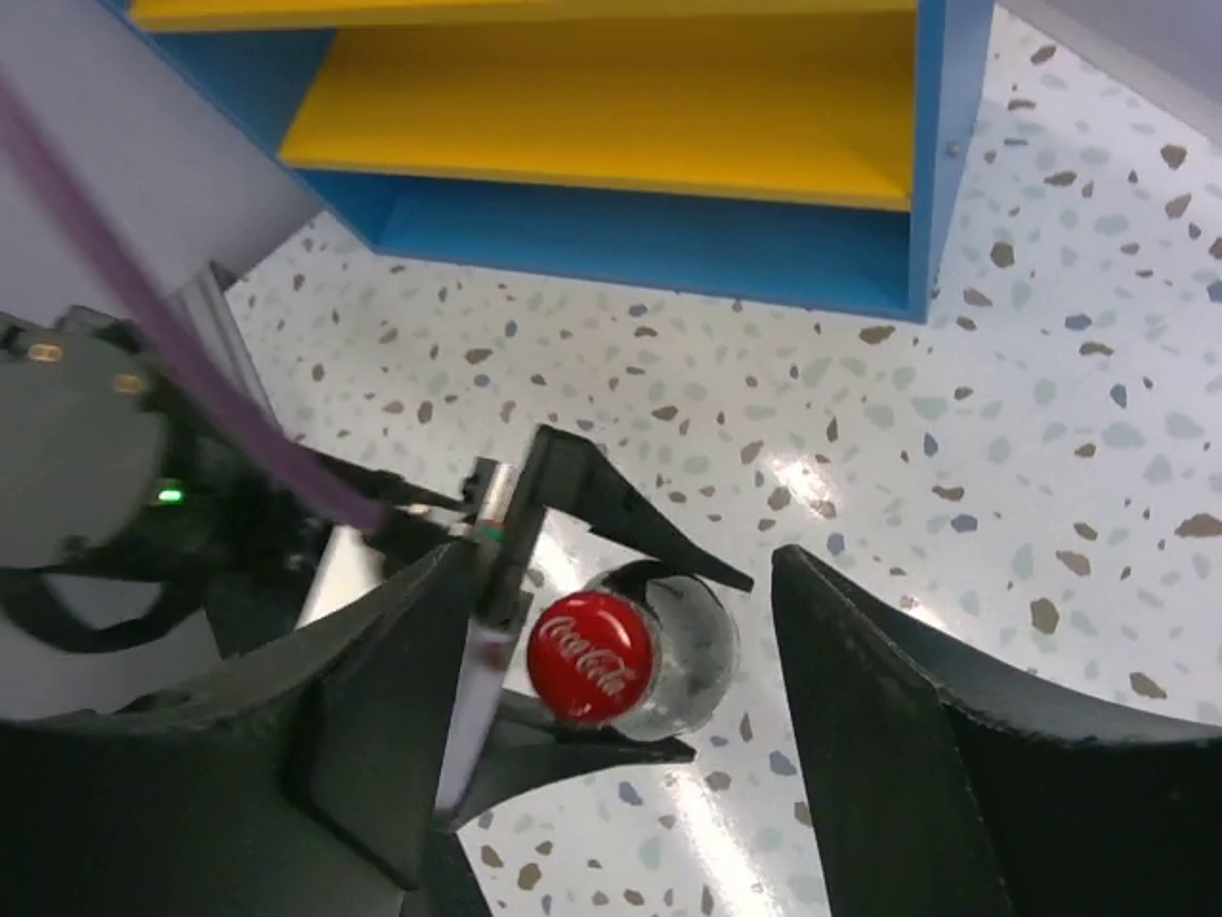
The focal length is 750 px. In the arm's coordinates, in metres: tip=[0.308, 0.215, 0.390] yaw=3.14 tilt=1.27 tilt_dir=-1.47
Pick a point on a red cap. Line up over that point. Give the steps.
Red cap: pixel (592, 640)
Going straight down, the gripper lands at: (807, 704)
Offset right in the picture ~ -0.012 m
Offset up in the picture ~ -0.012 m, after correcting for the viewing angle (in raw pixels, the point is above the landing spot)
Picture right, in the arm's axes = (cos(yaw), sin(yaw)) = (cos(3.14), sin(3.14)) = (-1.000, 0.002)
Picture up, in the arm's axes = (-sin(yaw), cos(yaw)) = (-0.002, -1.000)
Move = offset right * picture right + offset up * picture up = -0.012 * (-1.000, 0.002) + (-0.012) * (-0.002, -1.000) = (0.012, 0.012) m
New position = tip + move = (0.308, 0.215) + (0.012, 0.012) = (0.320, 0.227) m
Length of the move = sqrt(0.012**2 + 0.012**2) = 0.017 m
Lined up to begin with (within 0.02 m)? 0.017 < 0.02, so yes
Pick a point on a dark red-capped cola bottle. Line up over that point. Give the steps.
Dark red-capped cola bottle: pixel (634, 654)
Going straight down, the gripper lands at: (807, 704)
Offset right in the picture ~ -0.003 m
Offset up in the picture ~ -0.015 m, after correcting for the viewing angle (in raw pixels, the point is above the landing spot)
Picture right, in the arm's axes = (cos(yaw), sin(yaw)) = (cos(3.14), sin(3.14)) = (-1.000, 0.002)
Picture up, in the arm's axes = (-sin(yaw), cos(yaw)) = (-0.002, -1.000)
Move = offset right * picture right + offset up * picture up = -0.003 * (-1.000, 0.002) + (-0.015) * (-0.002, -1.000) = (0.003, 0.015) m
New position = tip + move = (0.308, 0.215) + (0.003, 0.015) = (0.311, 0.230) m
Length of the move = sqrt(0.003**2 + 0.015**2) = 0.015 m
Lined up to begin with (within 0.02 m)? 0.015 < 0.02, so yes
